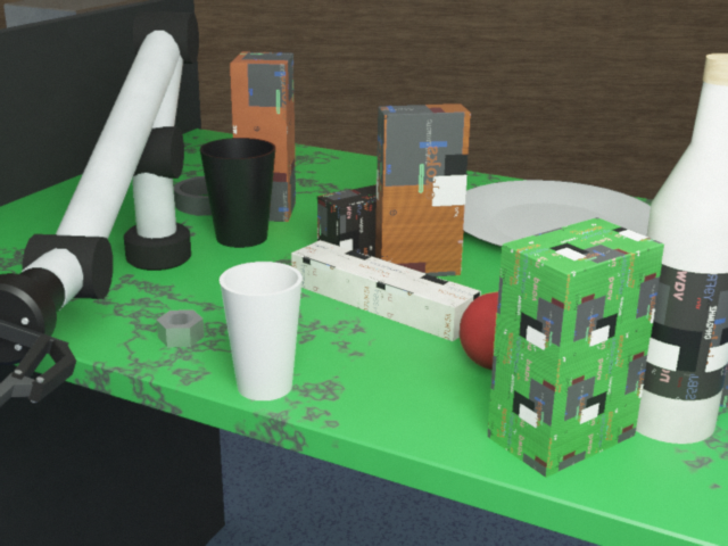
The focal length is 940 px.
I need to know which of point x=523, y=418 and the box at x=267, y=117 is farther from the camera.
The box at x=267, y=117.

I need to know which of the plate at x=546, y=208 and the nut at x=180, y=328 is farther from the camera.
The plate.

I need to know which of point x=513, y=522 and point x=509, y=236 is farther from the camera.
Point x=513, y=522.

I need to know which of the cup at x=239, y=189 and point x=560, y=232 is farther from the camera.
The cup at x=239, y=189.

I need to know which of point x=230, y=189 and point x=477, y=322 is farther from the camera.
Point x=230, y=189.

Could you tell me how far apart the nut at x=180, y=328 and the box at x=267, y=117 really are (millimetres)?
359 millimetres.

distance camera point x=187, y=48
(Unit: millimetres)
1057 millimetres.

Estimate the distance that separates the cup at x=239, y=189 and point x=509, y=236. (Unit: millimetres)
333 millimetres.

